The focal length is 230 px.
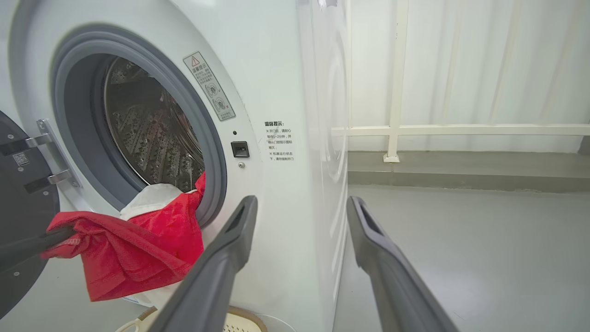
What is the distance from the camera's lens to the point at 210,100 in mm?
269

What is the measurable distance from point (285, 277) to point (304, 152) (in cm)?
21.3

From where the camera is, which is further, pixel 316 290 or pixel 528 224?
pixel 528 224

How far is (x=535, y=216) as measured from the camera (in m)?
0.747

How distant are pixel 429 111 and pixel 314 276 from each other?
1.016 m

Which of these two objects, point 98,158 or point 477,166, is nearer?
point 98,158

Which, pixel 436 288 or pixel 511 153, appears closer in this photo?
pixel 436 288

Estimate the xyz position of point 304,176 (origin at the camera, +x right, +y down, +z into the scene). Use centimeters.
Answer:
(1.3, 1.3, 25.5)

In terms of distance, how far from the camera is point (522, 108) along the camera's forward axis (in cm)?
91.8

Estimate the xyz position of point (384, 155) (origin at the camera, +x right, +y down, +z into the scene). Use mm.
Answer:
(454, -44, 1111)

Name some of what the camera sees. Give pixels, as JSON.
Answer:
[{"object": "door", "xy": [18, 184]}]

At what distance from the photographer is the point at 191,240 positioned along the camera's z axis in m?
0.339

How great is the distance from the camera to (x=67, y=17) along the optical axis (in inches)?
10.64

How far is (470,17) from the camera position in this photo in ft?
2.761

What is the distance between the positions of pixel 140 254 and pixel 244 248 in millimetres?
248

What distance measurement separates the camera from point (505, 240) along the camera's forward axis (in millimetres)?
674

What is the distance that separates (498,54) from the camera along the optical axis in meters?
0.860

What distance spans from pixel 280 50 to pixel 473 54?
3.527 feet
